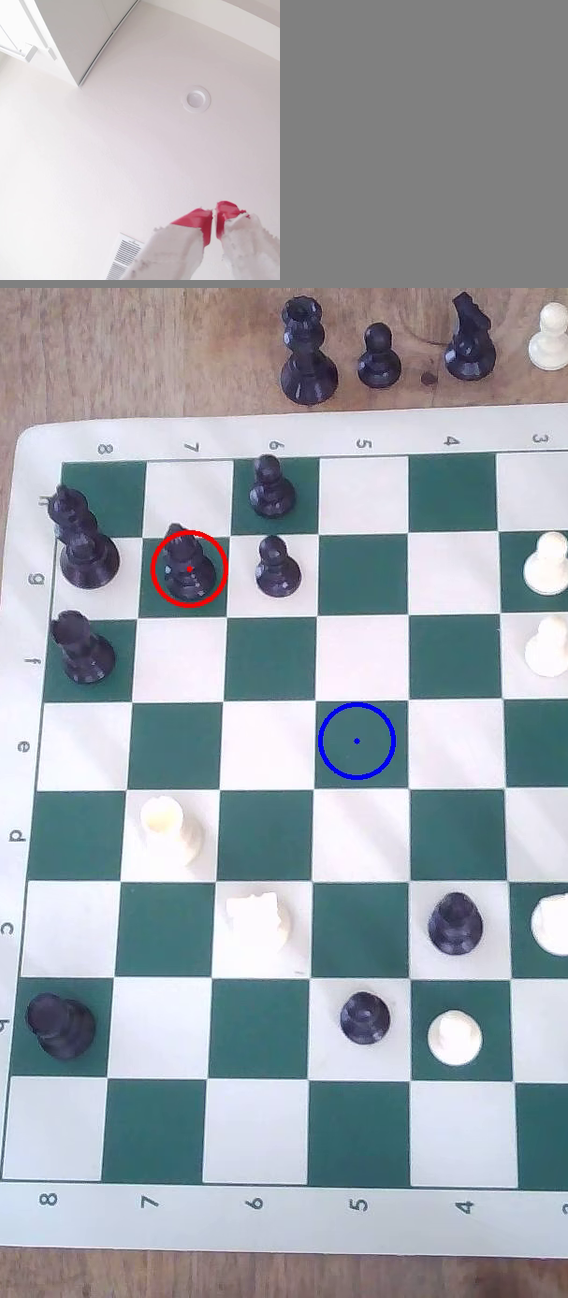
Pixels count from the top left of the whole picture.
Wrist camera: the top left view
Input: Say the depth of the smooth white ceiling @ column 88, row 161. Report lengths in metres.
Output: The camera is 0.857 metres from the smooth white ceiling @ column 88, row 161.
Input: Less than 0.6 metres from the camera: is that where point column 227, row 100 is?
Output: nope
